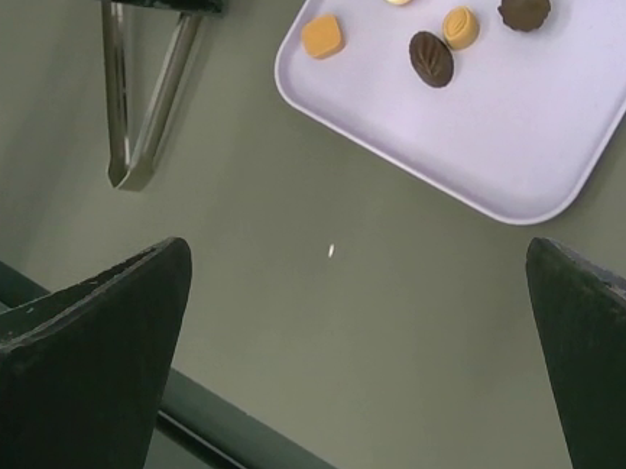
Question: Is the tray @ 511,139 within a radius of 500 mm around the gripper fingertips?
Answer: yep

